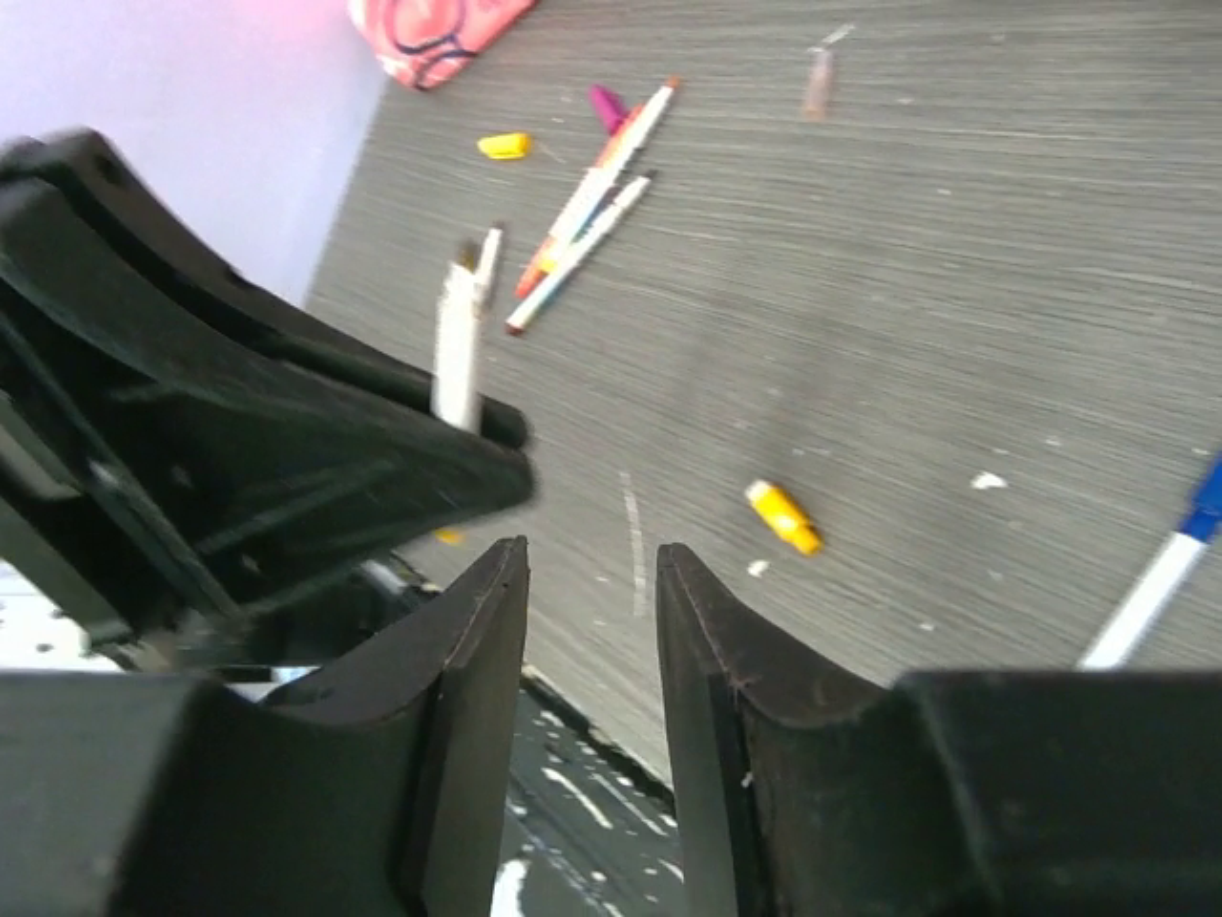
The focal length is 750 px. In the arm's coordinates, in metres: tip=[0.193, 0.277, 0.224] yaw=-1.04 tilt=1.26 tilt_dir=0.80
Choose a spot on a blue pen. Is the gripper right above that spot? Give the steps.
Blue pen: at (1190, 539)
Going straight down, the gripper lands at: (922, 622)
Offset right in the picture ≈ 0.092 m
Offset up in the picture ≈ 0.021 m
Picture right, in the arm's axes = (cos(yaw), sin(yaw)) = (cos(-1.04), sin(-1.04)) = (0.506, -0.862)
Picture up, in the arm's axes = (-sin(yaw), cos(yaw)) = (0.862, 0.506)
Move = offset right × picture right + offset up × picture up = 0.092 × (0.506, -0.862) + 0.021 × (0.862, 0.506) = (0.065, -0.069) m
Target = tip + move = (0.193, 0.277) + (0.065, -0.069) = (0.258, 0.208) m
Length of the move = √(0.065² + (-0.069)²) = 0.095 m
Lined up (within 0.02 m)? 0.095 ≥ 0.02, so no
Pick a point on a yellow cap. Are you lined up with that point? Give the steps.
Yellow cap: at (506, 144)
Going straight down, the gripper lands at: (922, 622)
Offset right in the picture ≈ -0.227 m
Offset up in the picture ≈ 0.333 m
Picture right, in the arm's axes = (cos(yaw), sin(yaw)) = (cos(-1.04), sin(-1.04)) = (0.506, -0.862)
Picture up, in the arm's axes = (-sin(yaw), cos(yaw)) = (0.862, 0.506)
Move = offset right × picture right + offset up × picture up = -0.227 × (0.506, -0.862) + 0.333 × (0.862, 0.506) = (0.172, 0.364) m
Target = tip + move = (0.193, 0.277) + (0.172, 0.364) = (0.365, 0.641) m
Length of the move = √(0.172² + 0.364²) = 0.403 m
Lined up (within 0.02 m)? 0.403 ≥ 0.02, so no
